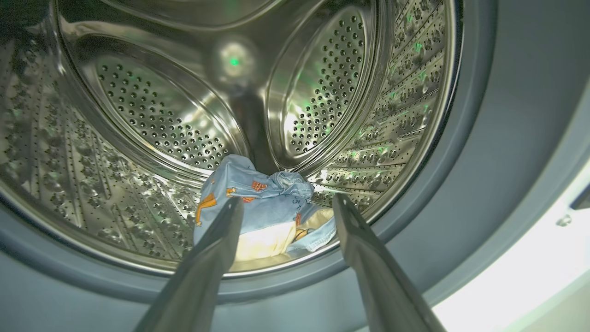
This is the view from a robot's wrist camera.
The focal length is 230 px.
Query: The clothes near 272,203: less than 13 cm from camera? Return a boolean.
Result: False
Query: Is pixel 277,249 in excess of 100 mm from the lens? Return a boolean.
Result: True
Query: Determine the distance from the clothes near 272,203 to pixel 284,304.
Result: 10.4 cm.
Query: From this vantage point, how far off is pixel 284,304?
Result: 18.3 cm.
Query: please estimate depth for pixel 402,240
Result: 16.5 cm.
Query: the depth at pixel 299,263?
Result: 21.8 cm.
